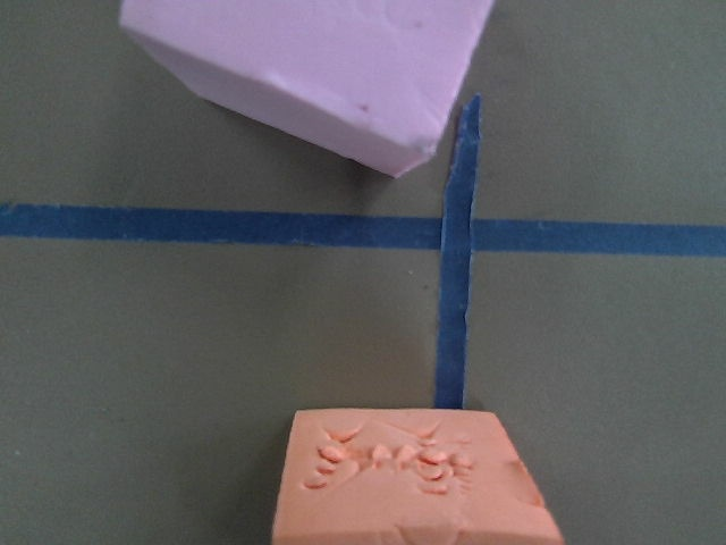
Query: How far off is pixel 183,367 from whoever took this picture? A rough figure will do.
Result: Around 16 centimetres.
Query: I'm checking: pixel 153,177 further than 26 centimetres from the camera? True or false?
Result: false
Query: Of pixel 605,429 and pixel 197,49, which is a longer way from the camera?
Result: It's pixel 605,429.
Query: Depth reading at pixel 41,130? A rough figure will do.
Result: About 15 centimetres from the camera.
